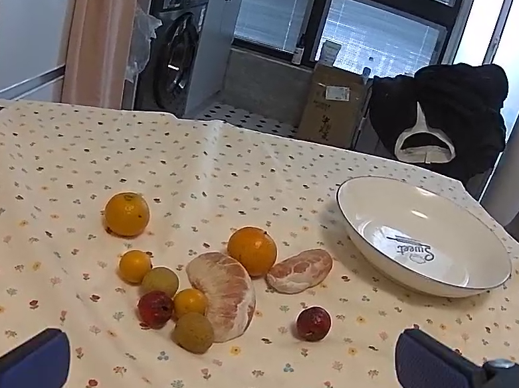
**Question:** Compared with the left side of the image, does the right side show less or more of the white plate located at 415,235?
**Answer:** more

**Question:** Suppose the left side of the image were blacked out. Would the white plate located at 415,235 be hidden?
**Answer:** no

